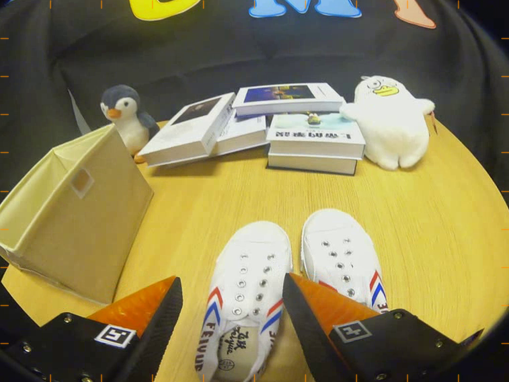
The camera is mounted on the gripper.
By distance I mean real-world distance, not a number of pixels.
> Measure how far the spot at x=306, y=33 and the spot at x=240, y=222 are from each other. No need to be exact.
Around 0.69 m, point to point.
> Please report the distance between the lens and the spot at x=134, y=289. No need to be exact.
The depth is 0.26 m.
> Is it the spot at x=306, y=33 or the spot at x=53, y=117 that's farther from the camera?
The spot at x=53, y=117.
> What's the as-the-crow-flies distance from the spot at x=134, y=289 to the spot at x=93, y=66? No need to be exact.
~1.03 m
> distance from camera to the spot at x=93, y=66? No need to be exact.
About 0.62 m from the camera.
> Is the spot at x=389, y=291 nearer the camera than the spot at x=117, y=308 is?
no
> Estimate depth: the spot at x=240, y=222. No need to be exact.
0.33 m, roughly.
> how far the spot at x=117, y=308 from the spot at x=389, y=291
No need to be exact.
They're about 0.28 m apart.
